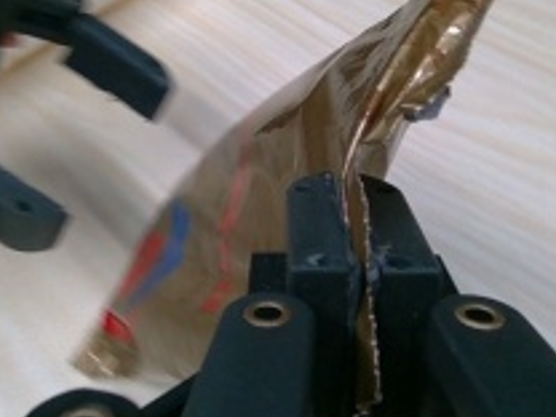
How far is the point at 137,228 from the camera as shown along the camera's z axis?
0.869ft

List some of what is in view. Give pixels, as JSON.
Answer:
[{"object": "crinkled gold foil pouch", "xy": [322, 169]}]

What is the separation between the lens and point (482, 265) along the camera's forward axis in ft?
0.745

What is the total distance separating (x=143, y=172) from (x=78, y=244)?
0.150 ft

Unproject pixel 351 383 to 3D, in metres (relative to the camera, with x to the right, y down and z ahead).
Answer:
(0.010, 0.024, 0.080)

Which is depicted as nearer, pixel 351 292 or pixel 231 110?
pixel 351 292

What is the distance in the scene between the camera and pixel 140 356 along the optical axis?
0.709 feet

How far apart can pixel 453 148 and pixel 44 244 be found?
0.580 feet

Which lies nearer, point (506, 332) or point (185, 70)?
point (506, 332)

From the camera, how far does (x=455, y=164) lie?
25.6 centimetres

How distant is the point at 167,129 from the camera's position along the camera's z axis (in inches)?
11.70

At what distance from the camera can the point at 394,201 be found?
94mm

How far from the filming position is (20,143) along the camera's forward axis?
12.19 inches

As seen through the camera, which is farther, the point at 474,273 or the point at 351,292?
the point at 474,273

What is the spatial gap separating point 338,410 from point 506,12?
288 millimetres

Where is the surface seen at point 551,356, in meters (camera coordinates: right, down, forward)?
(0.029, 0.016, 0.062)

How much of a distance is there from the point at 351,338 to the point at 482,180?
19.0cm

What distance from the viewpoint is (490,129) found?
0.263 meters
